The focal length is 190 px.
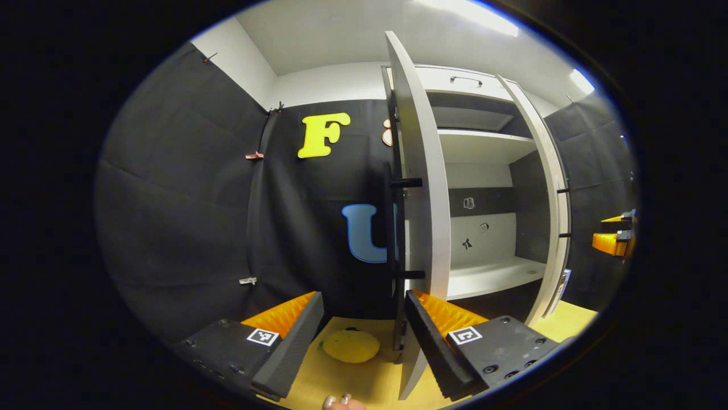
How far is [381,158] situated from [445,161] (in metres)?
0.432

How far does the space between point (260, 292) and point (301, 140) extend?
1.088 m

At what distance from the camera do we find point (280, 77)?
1.211 meters

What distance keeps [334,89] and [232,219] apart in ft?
4.060

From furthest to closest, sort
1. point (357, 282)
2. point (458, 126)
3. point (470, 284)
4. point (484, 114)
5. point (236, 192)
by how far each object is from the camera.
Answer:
point (357, 282) > point (236, 192) > point (458, 126) > point (484, 114) > point (470, 284)

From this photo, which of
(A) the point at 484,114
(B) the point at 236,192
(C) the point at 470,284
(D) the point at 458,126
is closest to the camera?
(C) the point at 470,284

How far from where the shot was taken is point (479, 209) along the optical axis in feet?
1.990

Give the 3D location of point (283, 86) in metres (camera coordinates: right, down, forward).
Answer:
(-0.711, -1.219, 1.174)

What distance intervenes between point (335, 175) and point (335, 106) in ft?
1.921

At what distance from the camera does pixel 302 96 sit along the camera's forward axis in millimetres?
1116

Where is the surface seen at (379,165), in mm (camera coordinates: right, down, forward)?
(89, -254, 980)

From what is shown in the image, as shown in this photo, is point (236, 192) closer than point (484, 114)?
No

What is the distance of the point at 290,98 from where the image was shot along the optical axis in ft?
3.676

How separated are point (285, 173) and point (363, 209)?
1.650 ft

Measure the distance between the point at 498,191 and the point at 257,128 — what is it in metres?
1.376

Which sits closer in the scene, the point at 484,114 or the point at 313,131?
the point at 484,114

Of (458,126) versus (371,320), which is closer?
(458,126)

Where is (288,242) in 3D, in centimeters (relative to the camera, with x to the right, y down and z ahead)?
(-40.9, 22.3, 92.4)

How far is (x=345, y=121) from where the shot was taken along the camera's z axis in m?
1.029

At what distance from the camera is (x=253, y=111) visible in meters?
0.854

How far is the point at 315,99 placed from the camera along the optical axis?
1.094 metres

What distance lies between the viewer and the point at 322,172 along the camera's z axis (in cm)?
98.1

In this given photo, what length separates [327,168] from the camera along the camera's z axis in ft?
3.230
